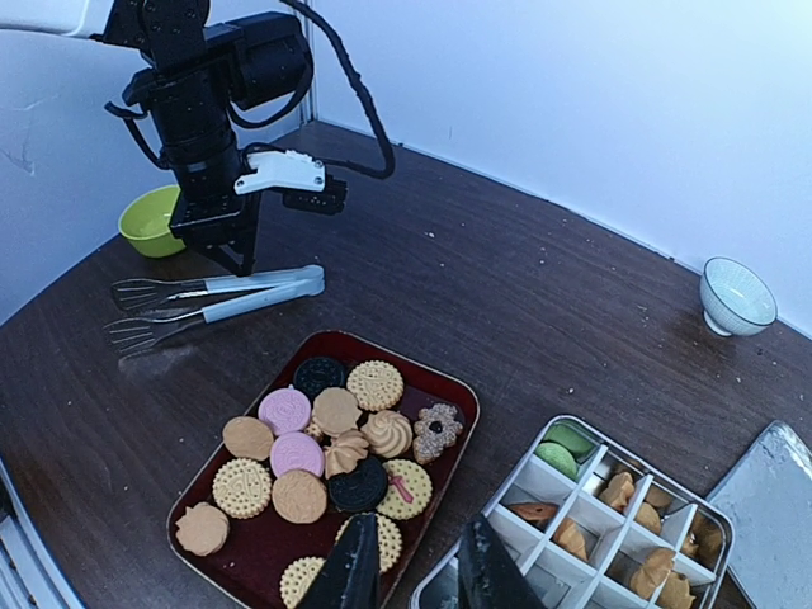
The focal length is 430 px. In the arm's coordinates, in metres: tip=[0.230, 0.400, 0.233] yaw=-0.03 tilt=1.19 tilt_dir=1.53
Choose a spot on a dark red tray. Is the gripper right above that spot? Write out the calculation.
Dark red tray: pixel (263, 544)
Where the gripper would land: (409, 596)
Error right in the picture ~ -0.106 m
Error up in the picture ~ 0.036 m
Picture right, in the arm's axes = (cos(yaw), sin(yaw)) = (cos(-0.03), sin(-0.03)) = (1.000, -0.030)
Picture up, in the arm's axes = (-sin(yaw), cos(yaw)) = (0.030, 1.000)
Move = error right * picture right + error up * picture up = -0.106 * (1.000, -0.030) + 0.036 * (0.030, 1.000) = (-0.105, 0.039) m
New position = tip + move = (0.230, 0.400) + (-0.105, 0.039) = (0.125, 0.439) m
Distance to move = sqrt((-0.105)**2 + 0.039**2) = 0.112 m
Lined up (within 0.02 m)? 0.112 >= 0.02, so no
